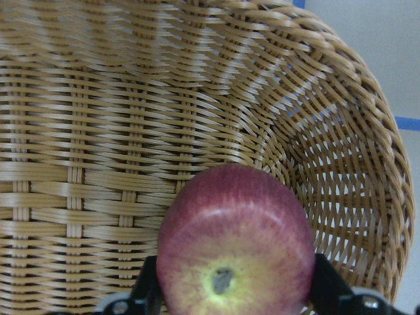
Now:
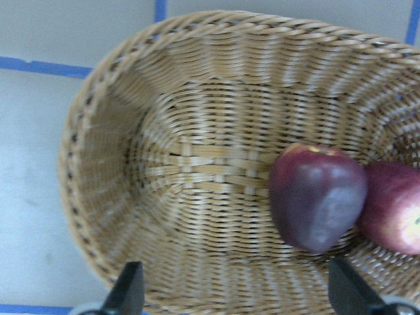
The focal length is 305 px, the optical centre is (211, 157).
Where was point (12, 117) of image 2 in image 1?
out of view
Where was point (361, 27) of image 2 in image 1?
out of view
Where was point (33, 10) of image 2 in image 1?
out of view
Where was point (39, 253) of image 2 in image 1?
out of view
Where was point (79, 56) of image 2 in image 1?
out of view
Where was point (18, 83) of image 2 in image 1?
out of view
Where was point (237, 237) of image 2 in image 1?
out of view
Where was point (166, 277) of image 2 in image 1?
out of view
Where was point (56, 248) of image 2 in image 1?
out of view
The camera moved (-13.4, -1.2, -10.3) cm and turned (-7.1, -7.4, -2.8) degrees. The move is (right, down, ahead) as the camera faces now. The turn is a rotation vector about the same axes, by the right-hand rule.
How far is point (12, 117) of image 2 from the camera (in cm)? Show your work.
In image 1: out of view, so can't triangulate
Estimated depth ≈ 27.9 cm
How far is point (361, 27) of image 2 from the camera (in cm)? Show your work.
In image 1: out of view, so can't triangulate
Estimated depth ≈ 29.1 cm
